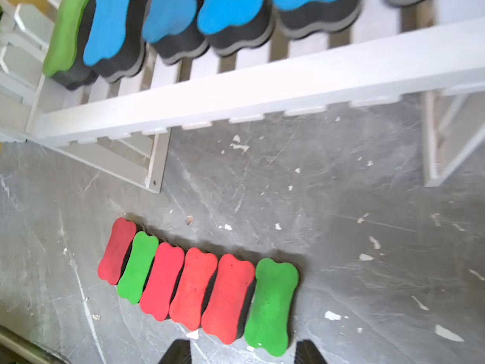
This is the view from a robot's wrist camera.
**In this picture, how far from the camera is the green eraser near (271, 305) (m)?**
I'd estimate 0.223 m.

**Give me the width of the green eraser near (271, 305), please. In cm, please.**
Somewhere near 3.4 cm.

